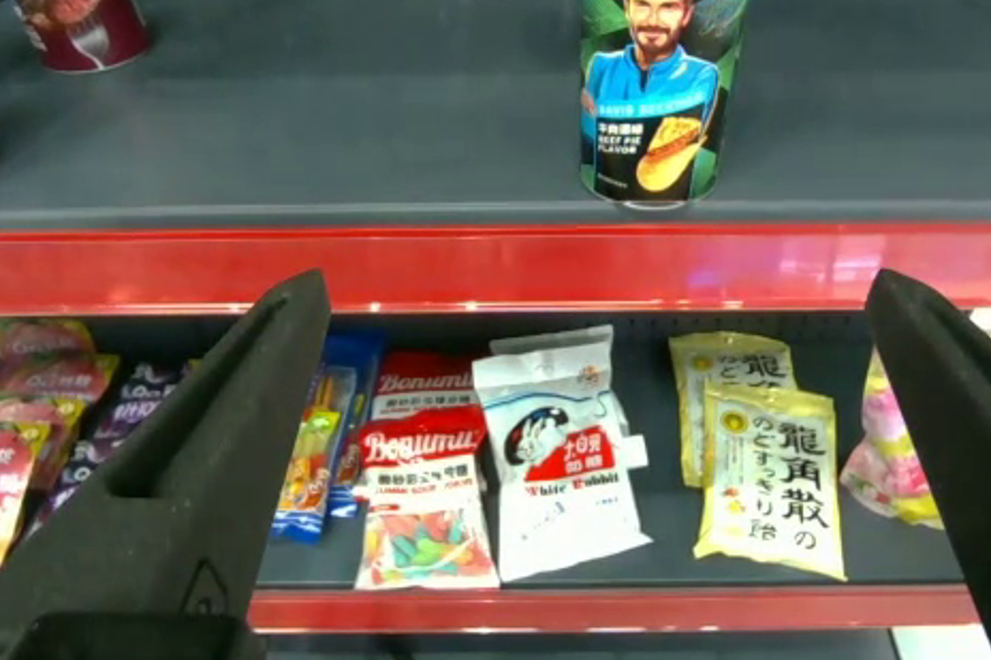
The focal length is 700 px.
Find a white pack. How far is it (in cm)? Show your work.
Position in the image: (569, 509)
Endpoints: (533, 353), (575, 563)
Apparent size = √((575 − 533)² + (563 − 353)²) = 214 px
Physical size ≈ 20.9 cm
Depth = focal length × physical size ÷ apparent size = 700 × 20.9 ÷ 214 = 68.4 cm
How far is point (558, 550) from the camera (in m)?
0.641
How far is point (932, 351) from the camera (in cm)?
10.7
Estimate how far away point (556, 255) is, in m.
0.313
